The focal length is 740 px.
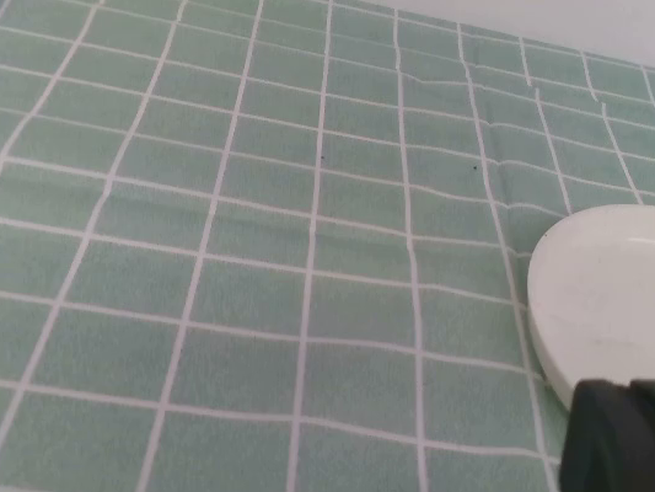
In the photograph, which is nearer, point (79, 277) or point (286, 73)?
point (79, 277)

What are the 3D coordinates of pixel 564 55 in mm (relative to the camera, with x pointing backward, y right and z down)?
(-675, 214, -172)

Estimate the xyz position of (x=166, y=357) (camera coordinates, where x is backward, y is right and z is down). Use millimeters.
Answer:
(-323, -69, 48)

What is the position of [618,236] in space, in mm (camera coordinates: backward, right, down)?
(-462, 181, -6)

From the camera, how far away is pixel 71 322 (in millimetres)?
326

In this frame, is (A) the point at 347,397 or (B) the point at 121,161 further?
(B) the point at 121,161

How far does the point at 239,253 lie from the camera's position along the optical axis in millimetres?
381

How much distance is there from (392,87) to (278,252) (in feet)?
0.726

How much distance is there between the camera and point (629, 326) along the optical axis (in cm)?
40.1

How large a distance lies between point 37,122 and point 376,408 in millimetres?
252

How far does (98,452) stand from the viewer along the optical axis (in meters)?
0.284

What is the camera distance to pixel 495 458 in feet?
1.040

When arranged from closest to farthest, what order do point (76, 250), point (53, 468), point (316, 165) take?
point (53, 468)
point (76, 250)
point (316, 165)

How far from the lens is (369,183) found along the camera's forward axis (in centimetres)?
45.4

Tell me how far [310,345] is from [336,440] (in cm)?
5.2

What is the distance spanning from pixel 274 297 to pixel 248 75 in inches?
8.61

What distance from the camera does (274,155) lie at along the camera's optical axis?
45.6 cm

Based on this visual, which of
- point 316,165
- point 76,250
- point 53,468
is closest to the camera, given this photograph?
point 53,468

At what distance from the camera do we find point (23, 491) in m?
0.267

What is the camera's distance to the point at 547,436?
1.087 feet

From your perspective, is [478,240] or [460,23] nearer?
[478,240]

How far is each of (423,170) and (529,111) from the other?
0.146 metres

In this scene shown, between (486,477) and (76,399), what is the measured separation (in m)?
0.169
